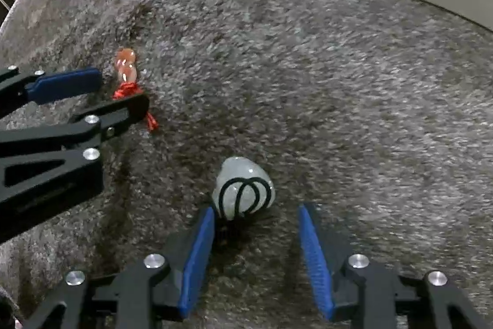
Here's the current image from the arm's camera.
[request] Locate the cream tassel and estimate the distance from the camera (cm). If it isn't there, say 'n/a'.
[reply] n/a
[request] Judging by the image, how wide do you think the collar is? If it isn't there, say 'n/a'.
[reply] n/a
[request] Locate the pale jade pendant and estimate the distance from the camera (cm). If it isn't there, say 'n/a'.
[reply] 243,187, 12.9 centimeters
